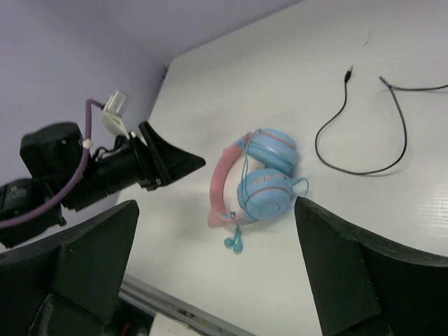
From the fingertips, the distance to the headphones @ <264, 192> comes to 263 millimetres.
